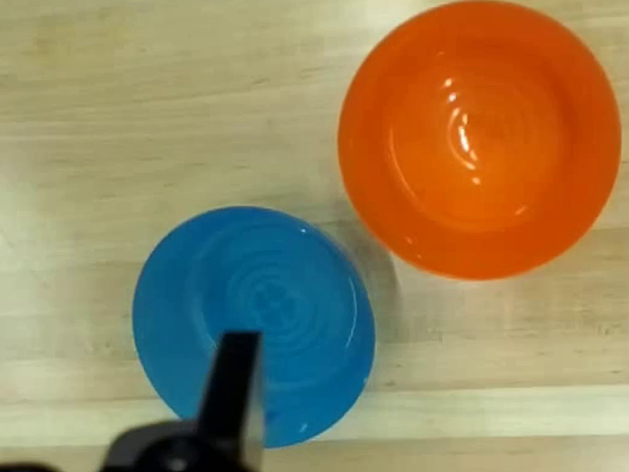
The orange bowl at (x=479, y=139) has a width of 127 mm.
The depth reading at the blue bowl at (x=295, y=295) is 459 mm.
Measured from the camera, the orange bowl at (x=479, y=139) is 427 mm away.
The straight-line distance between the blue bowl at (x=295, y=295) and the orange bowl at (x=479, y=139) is 122 mm.
